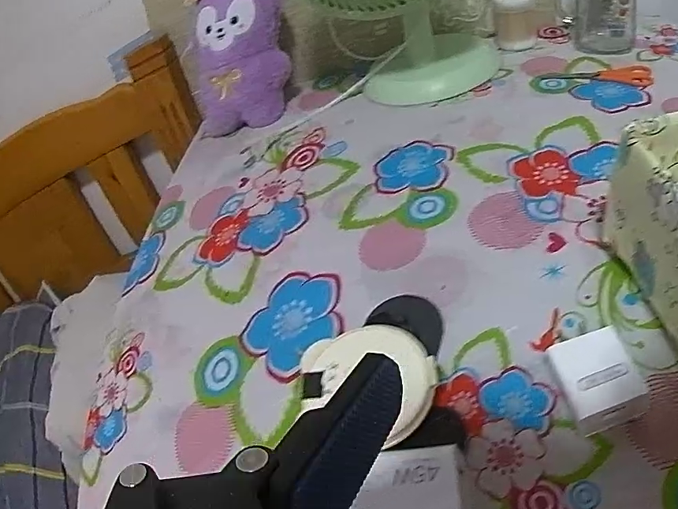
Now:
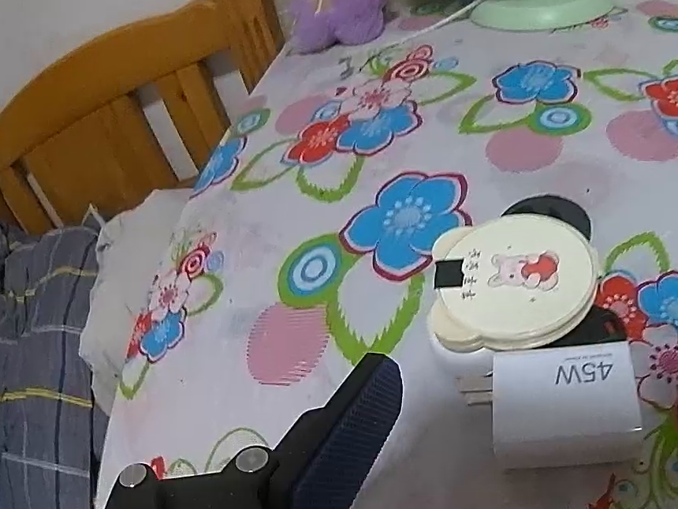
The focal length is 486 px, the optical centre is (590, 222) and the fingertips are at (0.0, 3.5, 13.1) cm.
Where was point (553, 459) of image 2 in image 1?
out of view
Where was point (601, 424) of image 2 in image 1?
out of view
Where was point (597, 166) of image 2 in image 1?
[456, 260]
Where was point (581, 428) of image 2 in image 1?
out of view
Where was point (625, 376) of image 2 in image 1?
[449, 478]
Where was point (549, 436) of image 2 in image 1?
out of view
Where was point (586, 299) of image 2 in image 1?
[421, 407]
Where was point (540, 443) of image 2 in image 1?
out of view
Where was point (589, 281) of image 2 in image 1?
[423, 390]
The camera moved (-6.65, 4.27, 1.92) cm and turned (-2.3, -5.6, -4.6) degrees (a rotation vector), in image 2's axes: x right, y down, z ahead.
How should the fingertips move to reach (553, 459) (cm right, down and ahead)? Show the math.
In image 1: out of view, so can't triangulate
Depth by eye ~ 16.8 cm
Right of the camera ~ -1.4 cm
Down from the camera ~ 9.0 cm
From the fingertips = (right, down, depth) - fingertips = (-1.4, 9.0, 16.8) - (0.0, 3.5, 13.1) = (-1.4, 5.5, 3.7) cm
Between the fingers? no
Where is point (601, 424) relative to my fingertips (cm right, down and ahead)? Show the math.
In image 1: out of view, so can't triangulate
Depth by eye ~ 16.7 cm
Right of the camera ~ 0.4 cm
Down from the camera ~ 7.4 cm
From the fingertips = (right, down, depth) - fingertips = (0.4, 7.4, 16.7) - (0.0, 3.5, 13.1) = (0.4, 3.9, 3.6) cm
Between the fingers? no
